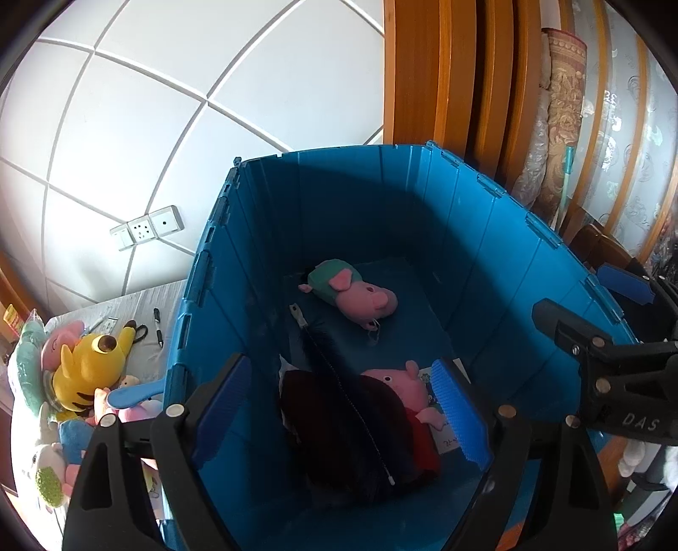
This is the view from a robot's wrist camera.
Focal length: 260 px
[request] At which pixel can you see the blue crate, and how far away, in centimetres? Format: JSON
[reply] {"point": [487, 237], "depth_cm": 34}
